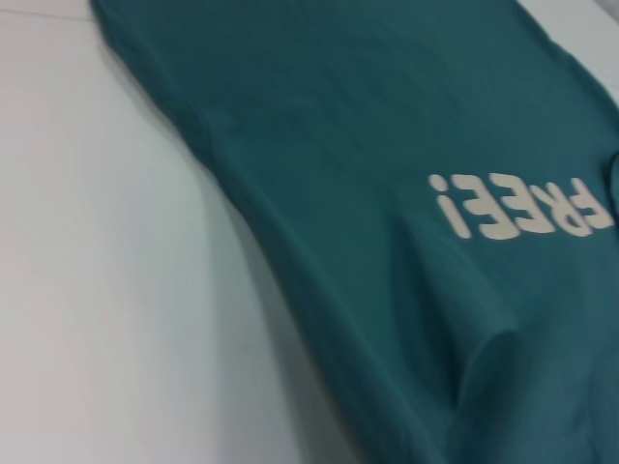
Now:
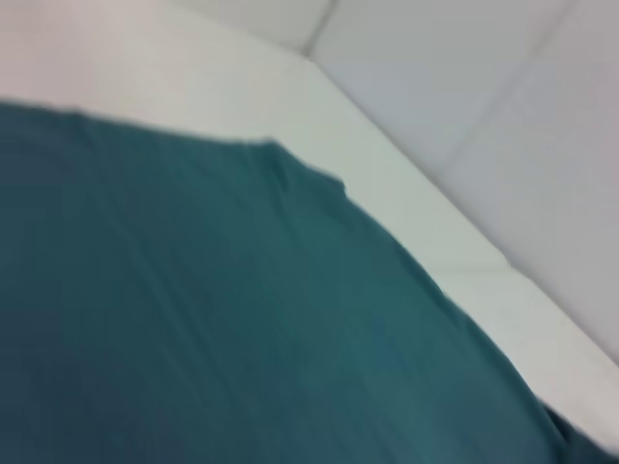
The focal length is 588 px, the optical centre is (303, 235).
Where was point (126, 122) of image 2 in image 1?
out of view
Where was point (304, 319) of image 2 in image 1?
[476, 114]
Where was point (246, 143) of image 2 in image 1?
out of view
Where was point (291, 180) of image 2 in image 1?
out of view
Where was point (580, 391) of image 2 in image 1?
out of view
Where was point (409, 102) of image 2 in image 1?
out of view
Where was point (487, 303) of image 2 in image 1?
out of view
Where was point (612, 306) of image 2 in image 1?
out of view
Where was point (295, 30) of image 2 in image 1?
out of view
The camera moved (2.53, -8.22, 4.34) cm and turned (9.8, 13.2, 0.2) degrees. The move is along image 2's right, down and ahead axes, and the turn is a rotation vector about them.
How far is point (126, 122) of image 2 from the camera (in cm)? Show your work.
Match in image 1: out of view, so can't triangulate
Estimated depth ~ 57.0 cm
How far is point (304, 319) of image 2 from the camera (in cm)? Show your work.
Match in image 1: (476, 114)
Lens distortion: small
Without the rotation = (476, 114) rotated by (-9.8, -13.2, -0.2) degrees = (333, 219)
Shift in y = 219 - 319 = -100 px
Pixels from centre = 219 - 235 = -16 px
Depth = (focal length * move down - pixels from centre * move ahead) / shift = (588 * (-8.22) - (-16) * 4.34) / (-100) = (-4833.36 - (-69.44)) / (-100) = -4763.92 / (-100) = 47.6 cm
